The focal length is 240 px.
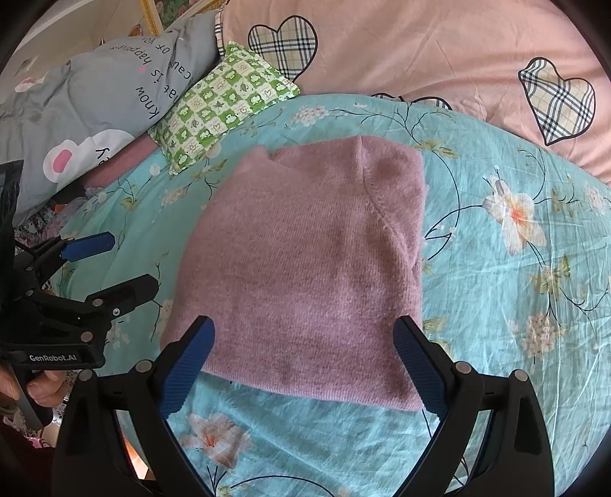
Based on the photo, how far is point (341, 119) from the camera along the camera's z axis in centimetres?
37.2

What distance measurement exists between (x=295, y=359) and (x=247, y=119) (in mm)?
505

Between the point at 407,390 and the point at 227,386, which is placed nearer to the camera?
the point at 407,390

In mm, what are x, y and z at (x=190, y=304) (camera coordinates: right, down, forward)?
(-95, 42, 180)

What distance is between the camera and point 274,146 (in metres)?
0.39

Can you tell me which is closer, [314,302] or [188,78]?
[314,302]

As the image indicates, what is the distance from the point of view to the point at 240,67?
0.42 metres

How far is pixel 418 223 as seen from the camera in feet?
0.60

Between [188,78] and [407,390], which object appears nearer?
[407,390]

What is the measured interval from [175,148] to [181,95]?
0.502 ft

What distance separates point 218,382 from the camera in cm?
17.8

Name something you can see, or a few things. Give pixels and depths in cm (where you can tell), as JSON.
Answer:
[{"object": "turquoise flowered bedsheet", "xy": [516, 325]}, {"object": "mauve knit sweater", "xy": [306, 268], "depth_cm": 17.1}]

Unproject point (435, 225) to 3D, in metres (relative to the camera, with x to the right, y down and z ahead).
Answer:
(0.146, -0.031, 0.234)

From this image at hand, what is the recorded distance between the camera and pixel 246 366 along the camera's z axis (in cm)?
15.5

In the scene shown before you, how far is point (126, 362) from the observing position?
20.5 centimetres

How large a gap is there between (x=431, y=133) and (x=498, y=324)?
0.29 meters

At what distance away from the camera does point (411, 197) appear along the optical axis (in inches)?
7.76

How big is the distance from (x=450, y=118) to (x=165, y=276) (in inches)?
20.09
